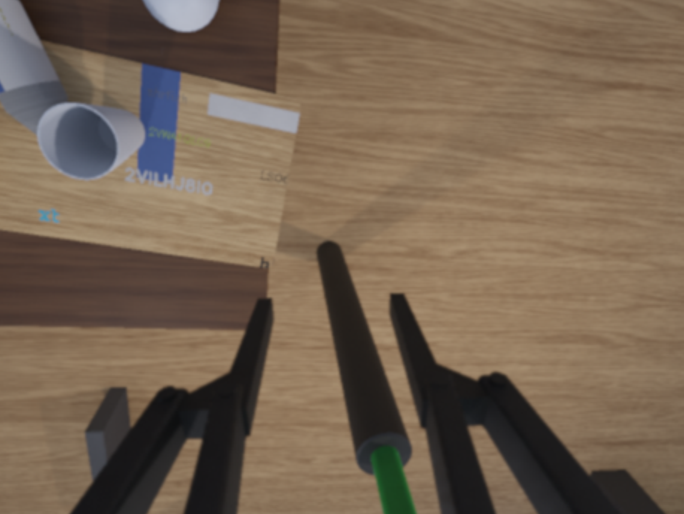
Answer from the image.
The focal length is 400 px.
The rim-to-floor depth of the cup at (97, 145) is 9.2 centimetres.
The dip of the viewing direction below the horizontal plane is 66 degrees.
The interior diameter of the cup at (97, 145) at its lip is 6.0 centimetres.
